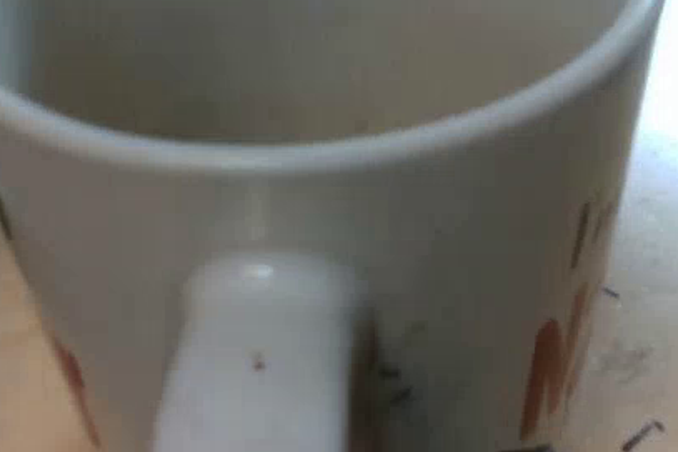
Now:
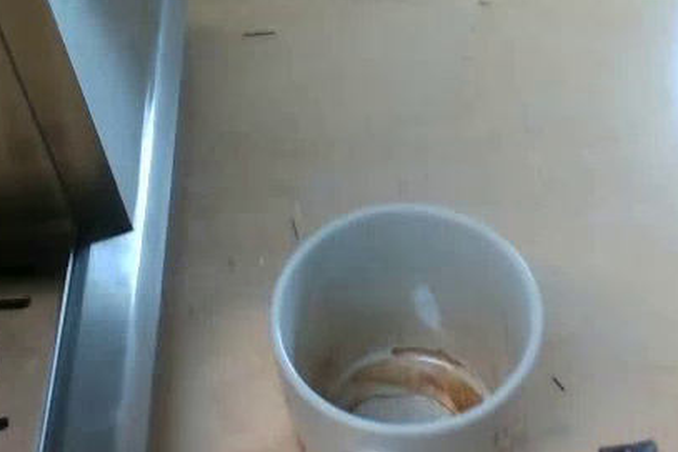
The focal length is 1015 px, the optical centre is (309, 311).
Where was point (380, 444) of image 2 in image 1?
[270, 231]
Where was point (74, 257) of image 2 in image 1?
out of view
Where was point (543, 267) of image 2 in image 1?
hidden
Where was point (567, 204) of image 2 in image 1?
hidden
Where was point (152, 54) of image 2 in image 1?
out of view
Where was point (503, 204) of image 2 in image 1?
hidden
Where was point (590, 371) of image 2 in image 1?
[650, 265]
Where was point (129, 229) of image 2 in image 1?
out of view
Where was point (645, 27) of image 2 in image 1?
out of view
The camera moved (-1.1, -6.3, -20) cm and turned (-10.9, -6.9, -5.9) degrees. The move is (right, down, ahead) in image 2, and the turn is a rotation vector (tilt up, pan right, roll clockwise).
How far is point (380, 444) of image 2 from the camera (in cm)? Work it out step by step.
Same point in image 1: (270, 231)
Lens distortion: small
Corrected for the turn = (270, 231) rotated by (10.9, 6.9, 5.9) degrees = (412, 33)
Disparity in y = 33 − 444 = -411 px
Pixels from centre = 33 − 311 = -278 px
Depth = (focal length × move down − pixels from centre × move ahead) / disparity = (1015 × (-6.3) − (-278) × (-20)) / (-411) = (-6394.5 − 5560) / (-411) = -11954.5 / (-411) = 29.1 cm
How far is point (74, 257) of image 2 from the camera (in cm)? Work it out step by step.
Same point in image 1: out of view, so can't triangulate
Depth ≈ 37.6 cm
